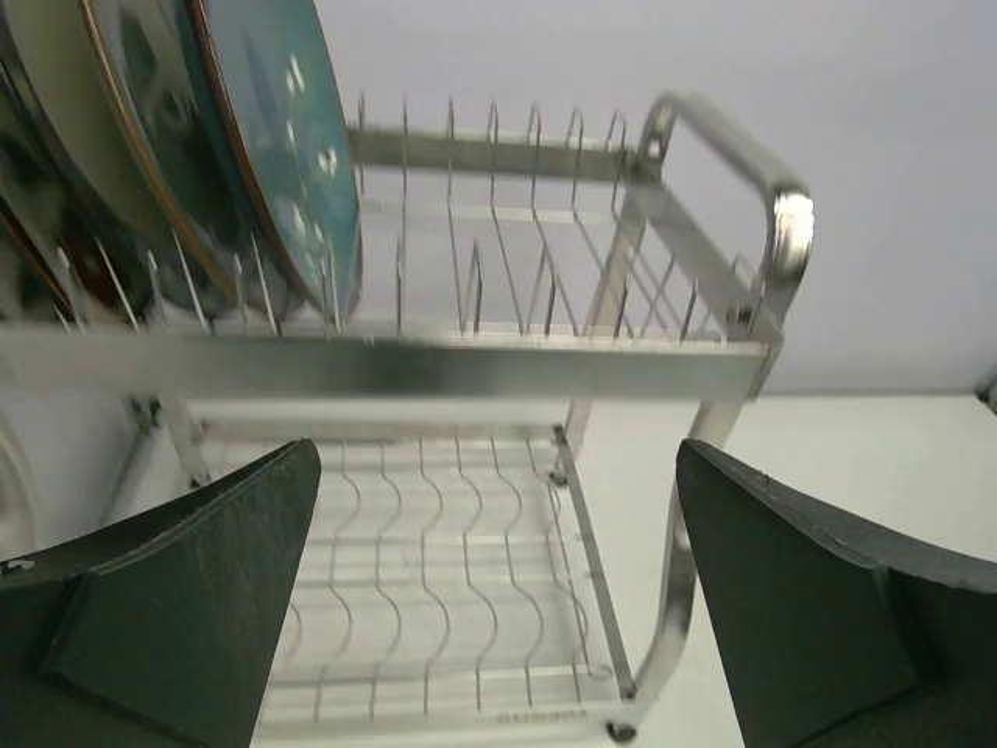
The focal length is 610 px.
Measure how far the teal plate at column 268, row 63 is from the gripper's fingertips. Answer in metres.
0.270

